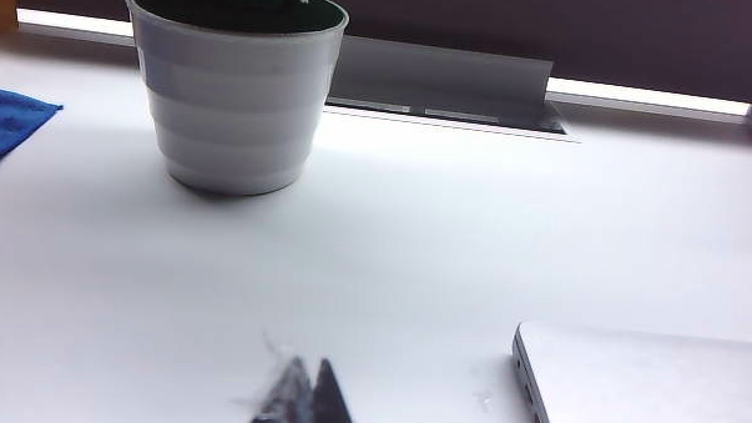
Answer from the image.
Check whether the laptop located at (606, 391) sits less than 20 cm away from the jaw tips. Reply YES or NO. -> NO
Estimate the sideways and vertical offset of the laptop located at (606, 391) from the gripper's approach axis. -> right 13.0 cm, then down 16.3 cm
